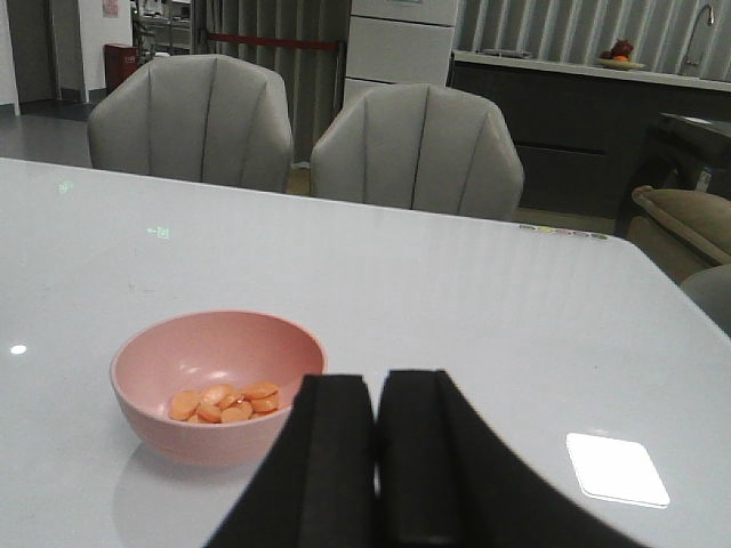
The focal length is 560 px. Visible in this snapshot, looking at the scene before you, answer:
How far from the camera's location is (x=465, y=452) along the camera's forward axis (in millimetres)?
88

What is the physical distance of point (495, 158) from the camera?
4.032 feet

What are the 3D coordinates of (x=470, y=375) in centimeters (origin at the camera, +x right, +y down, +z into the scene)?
(9.4, 9.9, 48.9)

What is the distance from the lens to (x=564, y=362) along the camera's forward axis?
52.7cm

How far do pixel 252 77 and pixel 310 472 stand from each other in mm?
1381

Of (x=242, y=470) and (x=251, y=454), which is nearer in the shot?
(x=251, y=454)

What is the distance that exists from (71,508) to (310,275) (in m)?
0.363

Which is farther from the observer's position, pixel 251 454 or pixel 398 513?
pixel 251 454

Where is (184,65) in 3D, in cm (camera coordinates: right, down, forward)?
(-43.0, -47.3, 137.1)

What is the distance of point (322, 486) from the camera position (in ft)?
0.284

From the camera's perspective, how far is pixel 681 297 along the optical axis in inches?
27.51

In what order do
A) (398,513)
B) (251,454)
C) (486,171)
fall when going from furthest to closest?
(486,171) → (251,454) → (398,513)

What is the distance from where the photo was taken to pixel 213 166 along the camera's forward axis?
55.02 inches

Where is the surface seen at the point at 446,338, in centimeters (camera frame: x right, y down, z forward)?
(8.1, 7.5, 54.3)

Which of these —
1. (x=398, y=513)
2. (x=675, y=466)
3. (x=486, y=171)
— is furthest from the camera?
(x=486, y=171)

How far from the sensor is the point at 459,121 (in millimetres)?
1291

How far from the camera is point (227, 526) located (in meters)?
0.075

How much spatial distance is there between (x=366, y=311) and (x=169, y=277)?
0.214 meters

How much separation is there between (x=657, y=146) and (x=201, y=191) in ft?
5.545

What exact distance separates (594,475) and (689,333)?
303 millimetres

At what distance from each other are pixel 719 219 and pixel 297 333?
128.3 centimetres

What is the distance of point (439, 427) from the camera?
0.100 meters

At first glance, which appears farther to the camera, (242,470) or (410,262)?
(410,262)
